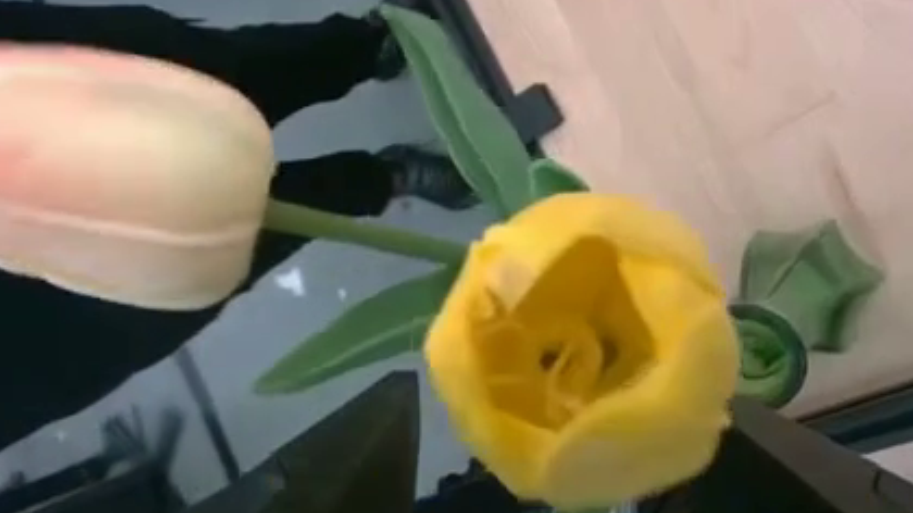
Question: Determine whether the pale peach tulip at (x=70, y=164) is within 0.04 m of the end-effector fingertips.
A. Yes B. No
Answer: B.

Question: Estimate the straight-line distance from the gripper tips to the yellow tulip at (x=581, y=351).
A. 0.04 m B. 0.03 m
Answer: A.

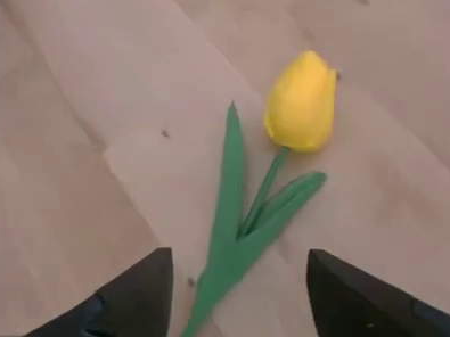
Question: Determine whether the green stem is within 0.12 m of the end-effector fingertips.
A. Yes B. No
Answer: A.

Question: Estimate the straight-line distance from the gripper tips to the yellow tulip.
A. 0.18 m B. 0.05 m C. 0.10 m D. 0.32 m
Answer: C.

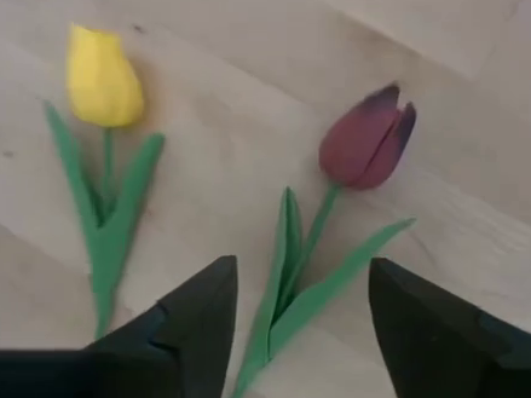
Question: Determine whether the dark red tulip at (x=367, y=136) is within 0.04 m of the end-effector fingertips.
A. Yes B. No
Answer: B.

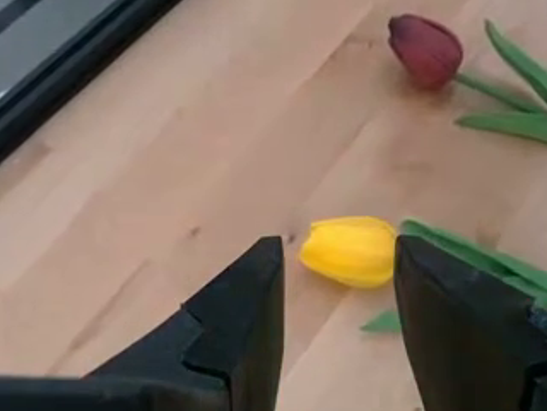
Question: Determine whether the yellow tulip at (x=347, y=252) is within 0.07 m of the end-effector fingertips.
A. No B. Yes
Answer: A.

